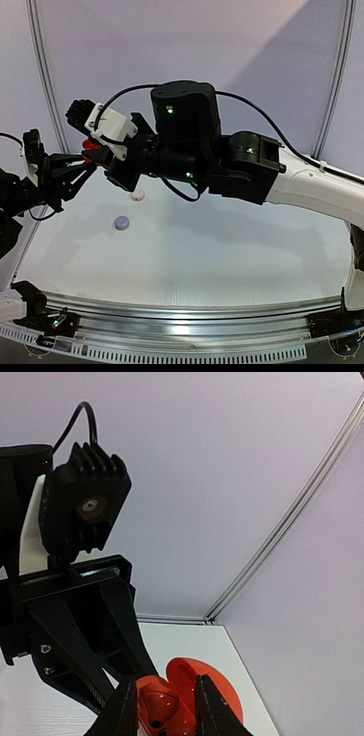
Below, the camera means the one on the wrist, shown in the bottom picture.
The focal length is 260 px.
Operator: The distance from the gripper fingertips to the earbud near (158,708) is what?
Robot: About 1.2 centimeters.
